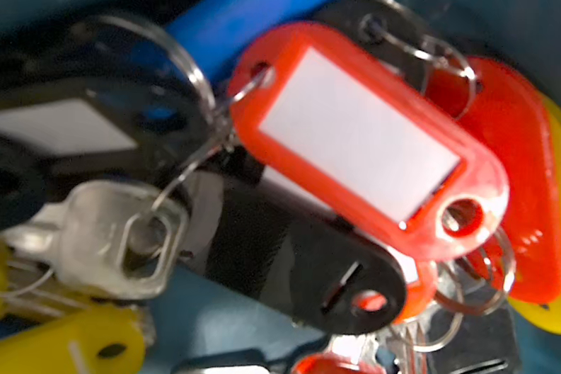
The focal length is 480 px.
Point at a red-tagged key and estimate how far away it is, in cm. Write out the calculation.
Pixel: (334, 122)
Endpoints: (243, 53), (485, 239)
Size in pixels = sqrt((485 - 243)^2 + (239 - 53)^2) = 305 px
Actual size ≈ 4.7 cm
Depth = focal length * actual size / size in pixels = 480 * 4.7 / 305 = 7.4 cm
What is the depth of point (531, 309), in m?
0.091
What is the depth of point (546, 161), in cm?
7.3
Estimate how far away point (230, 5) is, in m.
0.071
